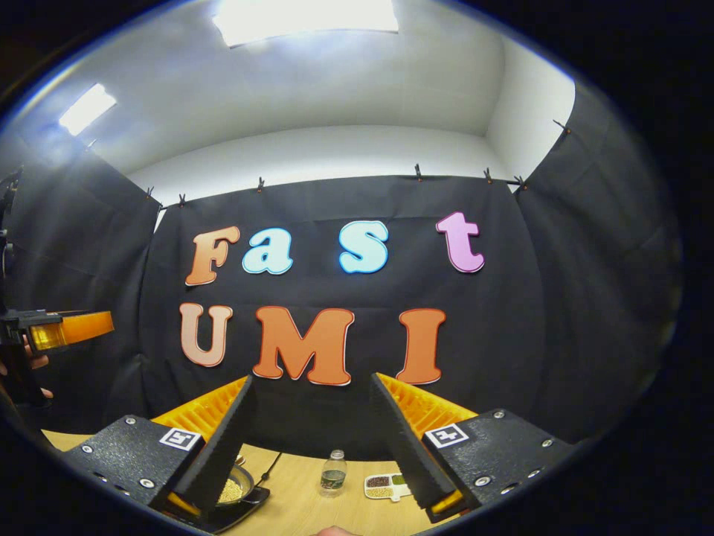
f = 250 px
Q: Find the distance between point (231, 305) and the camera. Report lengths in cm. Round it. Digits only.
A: 78
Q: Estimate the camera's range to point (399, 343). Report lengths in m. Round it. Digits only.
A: 0.70
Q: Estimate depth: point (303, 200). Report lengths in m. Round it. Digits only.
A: 0.91
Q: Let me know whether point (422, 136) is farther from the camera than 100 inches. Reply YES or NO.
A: NO
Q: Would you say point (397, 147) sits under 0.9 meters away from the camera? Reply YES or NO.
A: NO
